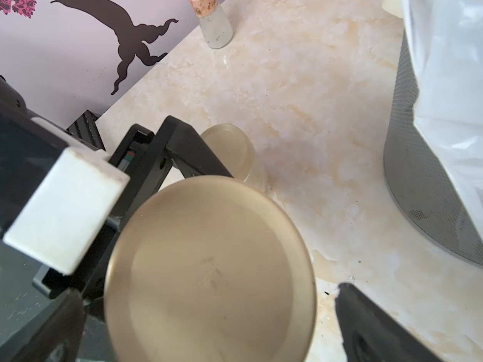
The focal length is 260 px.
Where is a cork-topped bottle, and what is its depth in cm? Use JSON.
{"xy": [217, 30], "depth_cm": 55.1}
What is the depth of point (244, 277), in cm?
10.2
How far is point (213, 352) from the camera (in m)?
0.094
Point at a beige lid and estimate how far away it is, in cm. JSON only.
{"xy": [212, 295], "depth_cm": 10.0}
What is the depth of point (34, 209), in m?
0.073
